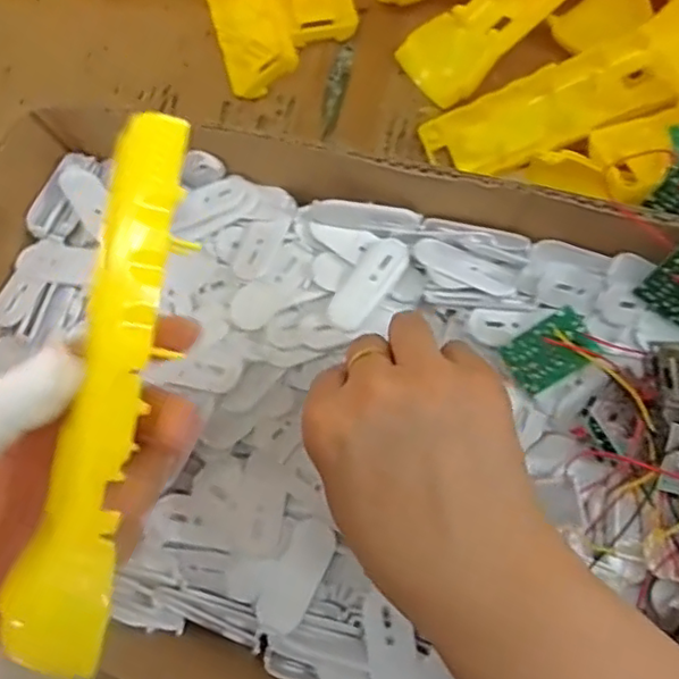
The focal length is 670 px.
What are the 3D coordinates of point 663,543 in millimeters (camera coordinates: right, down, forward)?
(128, 80, 278)

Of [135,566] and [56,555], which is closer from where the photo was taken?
[56,555]

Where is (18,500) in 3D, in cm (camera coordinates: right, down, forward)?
(-10.8, 5.4, 22.6)

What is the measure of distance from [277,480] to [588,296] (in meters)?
0.163

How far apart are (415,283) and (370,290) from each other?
2.2cm

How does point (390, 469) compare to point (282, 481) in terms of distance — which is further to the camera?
point (282, 481)

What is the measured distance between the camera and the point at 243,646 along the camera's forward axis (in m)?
0.308

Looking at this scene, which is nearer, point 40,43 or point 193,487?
point 193,487

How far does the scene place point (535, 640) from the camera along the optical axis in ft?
0.712

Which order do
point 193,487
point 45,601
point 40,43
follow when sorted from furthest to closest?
1. point 40,43
2. point 193,487
3. point 45,601

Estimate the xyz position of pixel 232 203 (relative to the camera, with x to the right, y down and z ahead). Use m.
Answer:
(-0.052, -0.066, 0.323)

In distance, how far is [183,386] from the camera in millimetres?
310

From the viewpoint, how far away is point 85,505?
200 mm

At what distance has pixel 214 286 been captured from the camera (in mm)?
325

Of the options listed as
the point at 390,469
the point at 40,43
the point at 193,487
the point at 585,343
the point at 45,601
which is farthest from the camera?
the point at 40,43

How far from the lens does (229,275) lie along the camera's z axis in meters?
0.321

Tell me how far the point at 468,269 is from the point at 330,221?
0.224 ft

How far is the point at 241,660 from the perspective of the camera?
300mm

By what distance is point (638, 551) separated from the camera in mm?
281

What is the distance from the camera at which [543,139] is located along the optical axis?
1.162 ft

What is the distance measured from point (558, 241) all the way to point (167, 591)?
234mm

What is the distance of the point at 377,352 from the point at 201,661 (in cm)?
15.1

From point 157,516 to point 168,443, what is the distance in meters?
0.103
